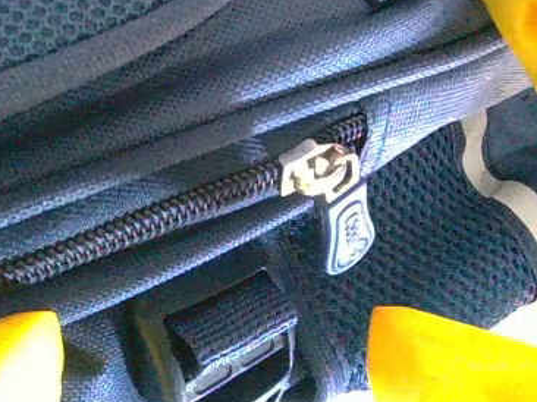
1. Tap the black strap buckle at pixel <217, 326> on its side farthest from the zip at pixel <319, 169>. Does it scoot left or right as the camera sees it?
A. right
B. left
A.
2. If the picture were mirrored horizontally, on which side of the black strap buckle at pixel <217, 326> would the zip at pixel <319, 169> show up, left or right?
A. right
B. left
B.
